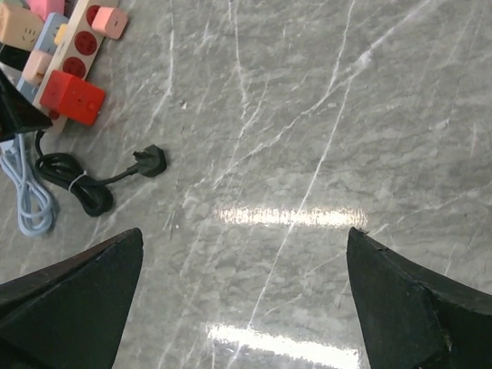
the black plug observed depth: 0.454 m
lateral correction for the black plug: Left
